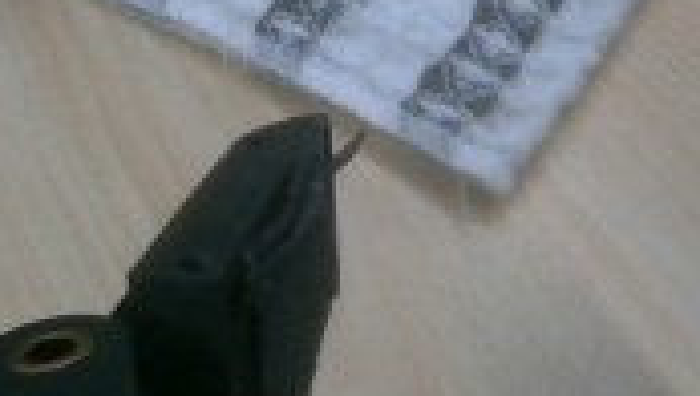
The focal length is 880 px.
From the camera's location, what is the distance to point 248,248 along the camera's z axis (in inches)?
2.96

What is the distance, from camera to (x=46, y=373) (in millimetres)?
67

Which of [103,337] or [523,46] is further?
[523,46]

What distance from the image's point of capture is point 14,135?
0.571 feet

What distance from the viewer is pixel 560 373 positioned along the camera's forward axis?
13.6 cm

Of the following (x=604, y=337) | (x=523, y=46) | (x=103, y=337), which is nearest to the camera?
(x=103, y=337)

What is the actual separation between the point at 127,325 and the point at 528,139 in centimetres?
9.3

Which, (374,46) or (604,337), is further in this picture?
(374,46)

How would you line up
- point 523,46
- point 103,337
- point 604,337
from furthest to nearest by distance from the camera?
point 523,46 > point 604,337 > point 103,337

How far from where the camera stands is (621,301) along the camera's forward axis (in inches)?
5.53

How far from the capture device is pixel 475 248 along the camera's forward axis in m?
0.15

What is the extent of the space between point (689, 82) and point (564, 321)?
0.178ft

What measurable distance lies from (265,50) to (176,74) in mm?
19

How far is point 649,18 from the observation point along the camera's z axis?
0.549ft

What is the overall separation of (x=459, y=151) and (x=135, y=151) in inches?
2.36

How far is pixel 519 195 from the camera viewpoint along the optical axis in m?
0.15

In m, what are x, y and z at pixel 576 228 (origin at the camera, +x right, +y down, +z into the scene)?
(0.039, 0.005, 0.147)

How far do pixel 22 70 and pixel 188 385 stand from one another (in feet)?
0.42

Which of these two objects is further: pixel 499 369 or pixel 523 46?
pixel 523 46

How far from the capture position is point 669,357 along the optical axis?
0.14 metres

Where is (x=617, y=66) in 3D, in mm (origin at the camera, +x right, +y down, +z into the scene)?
(51, -25, 163)

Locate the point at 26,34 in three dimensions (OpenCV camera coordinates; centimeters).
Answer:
(-6.4, -3.3, 18.6)

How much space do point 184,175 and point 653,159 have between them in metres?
0.08
